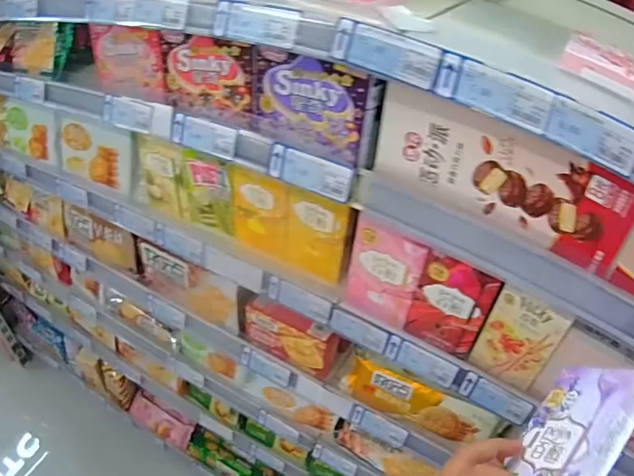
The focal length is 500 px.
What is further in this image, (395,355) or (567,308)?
(395,355)

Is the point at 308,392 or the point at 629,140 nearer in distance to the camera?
the point at 629,140

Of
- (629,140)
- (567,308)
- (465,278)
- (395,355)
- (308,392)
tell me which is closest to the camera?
(629,140)

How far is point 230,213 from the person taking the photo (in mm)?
719

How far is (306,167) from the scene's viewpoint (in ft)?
1.730

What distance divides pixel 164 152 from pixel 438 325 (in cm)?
44.8

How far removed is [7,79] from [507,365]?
0.917 meters

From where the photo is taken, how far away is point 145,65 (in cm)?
60.1

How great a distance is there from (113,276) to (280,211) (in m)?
0.492

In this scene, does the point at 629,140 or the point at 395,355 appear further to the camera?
the point at 395,355

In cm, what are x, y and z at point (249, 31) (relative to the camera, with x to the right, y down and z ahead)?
(-6.2, -20.2, 45.5)

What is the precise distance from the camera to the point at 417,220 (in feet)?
1.698

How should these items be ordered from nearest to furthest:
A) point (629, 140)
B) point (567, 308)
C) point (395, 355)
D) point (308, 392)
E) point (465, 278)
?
point (629, 140) → point (567, 308) → point (465, 278) → point (395, 355) → point (308, 392)

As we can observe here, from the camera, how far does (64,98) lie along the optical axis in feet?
2.263

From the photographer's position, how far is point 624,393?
0.273 metres

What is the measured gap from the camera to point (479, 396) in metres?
0.586

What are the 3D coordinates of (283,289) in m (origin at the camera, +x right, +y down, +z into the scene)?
(-0.046, 0.070, 0.684)

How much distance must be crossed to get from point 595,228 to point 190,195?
567 millimetres

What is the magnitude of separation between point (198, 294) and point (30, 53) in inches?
20.81

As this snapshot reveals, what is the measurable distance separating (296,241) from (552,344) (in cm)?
35.1

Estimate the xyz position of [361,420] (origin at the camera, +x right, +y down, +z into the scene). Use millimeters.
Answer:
(74, 293, 772)

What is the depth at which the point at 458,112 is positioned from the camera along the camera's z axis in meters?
0.425

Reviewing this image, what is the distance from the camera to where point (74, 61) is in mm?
787
